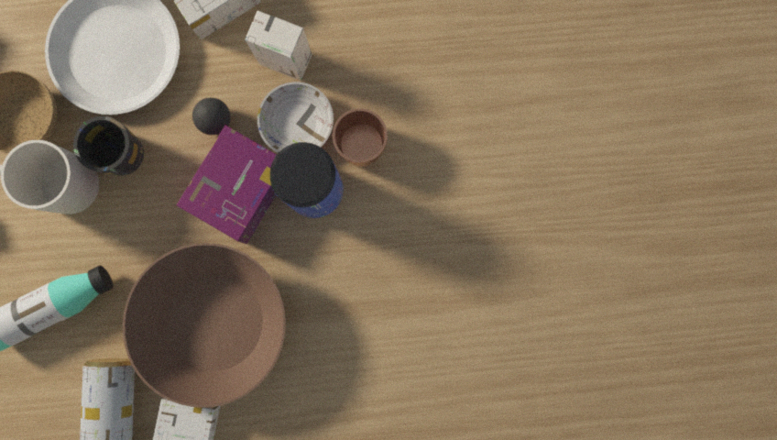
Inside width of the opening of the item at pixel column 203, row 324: 6.7 in
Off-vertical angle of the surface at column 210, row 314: 90 degrees
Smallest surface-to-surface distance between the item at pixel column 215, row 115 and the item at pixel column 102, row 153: 2.6 in
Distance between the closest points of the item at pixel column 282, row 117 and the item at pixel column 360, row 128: 0.3 in
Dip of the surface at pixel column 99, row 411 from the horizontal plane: 3 degrees
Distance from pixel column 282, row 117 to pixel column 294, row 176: 5.9 in
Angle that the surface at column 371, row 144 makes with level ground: 0 degrees
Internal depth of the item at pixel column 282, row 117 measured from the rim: 0.8 in
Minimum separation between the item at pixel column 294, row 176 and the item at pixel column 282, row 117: 0.2 in
